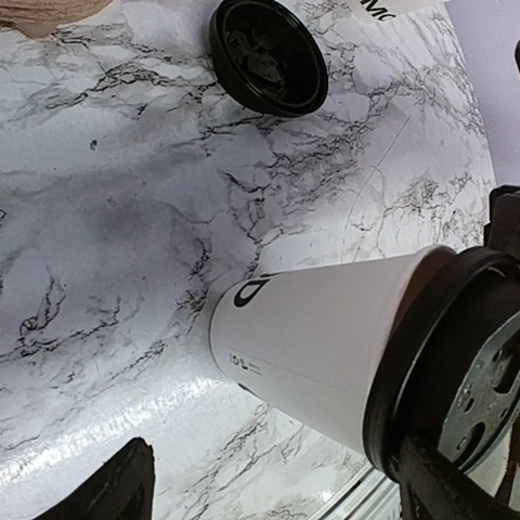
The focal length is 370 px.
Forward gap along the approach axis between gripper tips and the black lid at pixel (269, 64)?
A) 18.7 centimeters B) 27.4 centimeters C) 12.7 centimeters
A)
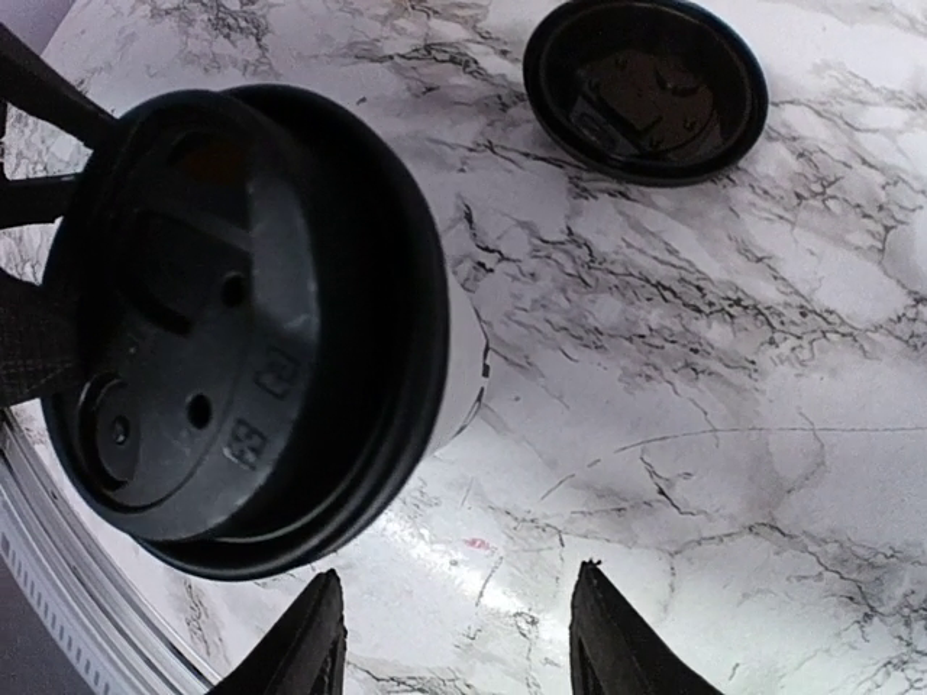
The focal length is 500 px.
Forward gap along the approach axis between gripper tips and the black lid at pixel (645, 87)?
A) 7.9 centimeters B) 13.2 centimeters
B)
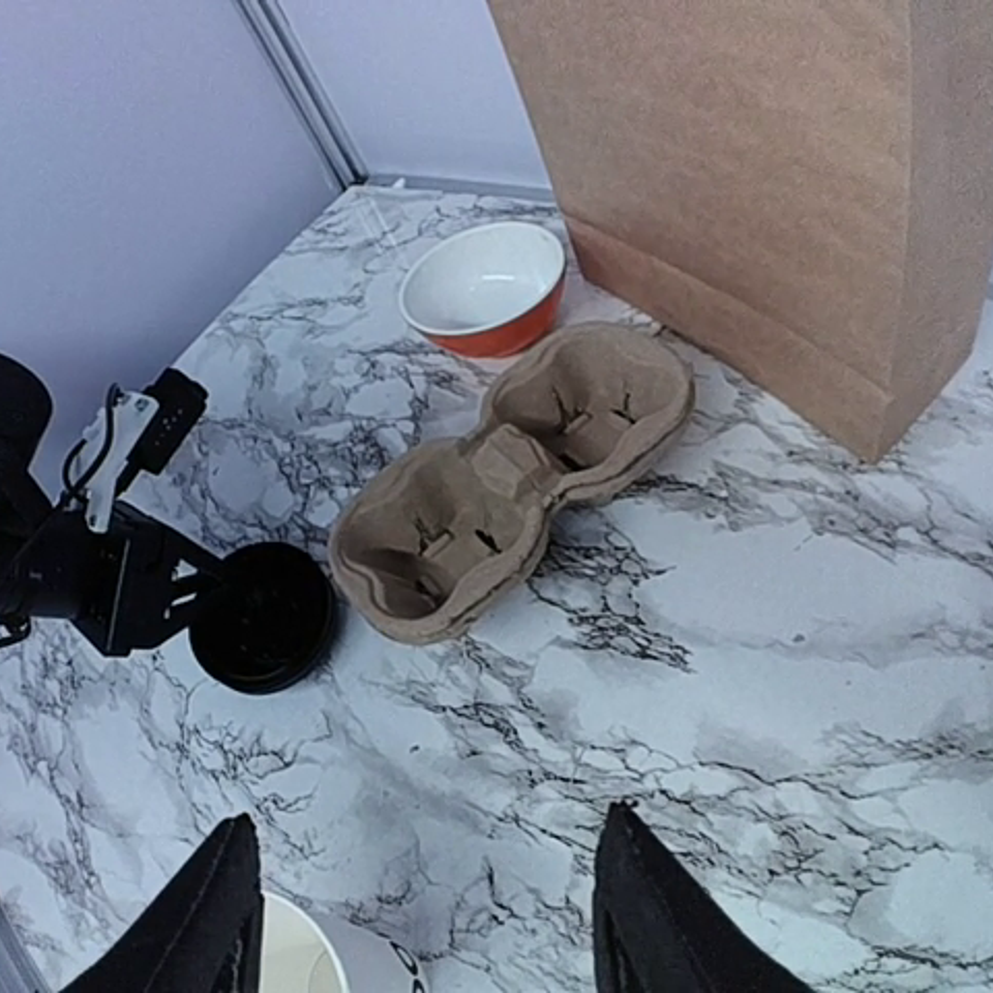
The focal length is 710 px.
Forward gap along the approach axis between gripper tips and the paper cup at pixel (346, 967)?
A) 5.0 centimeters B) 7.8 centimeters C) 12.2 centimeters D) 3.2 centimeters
A)
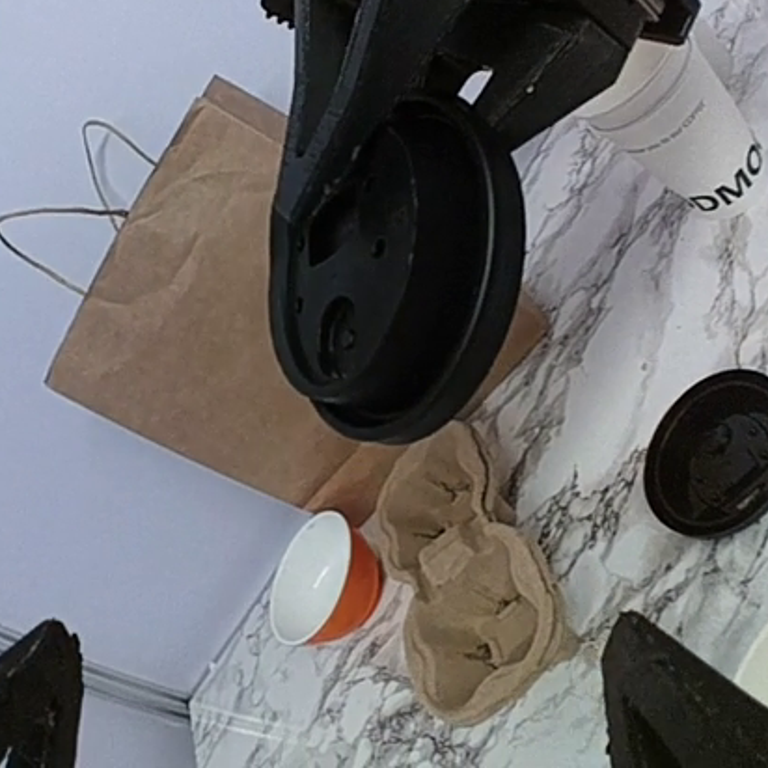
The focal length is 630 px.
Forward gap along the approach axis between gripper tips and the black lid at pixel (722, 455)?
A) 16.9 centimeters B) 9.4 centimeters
A)
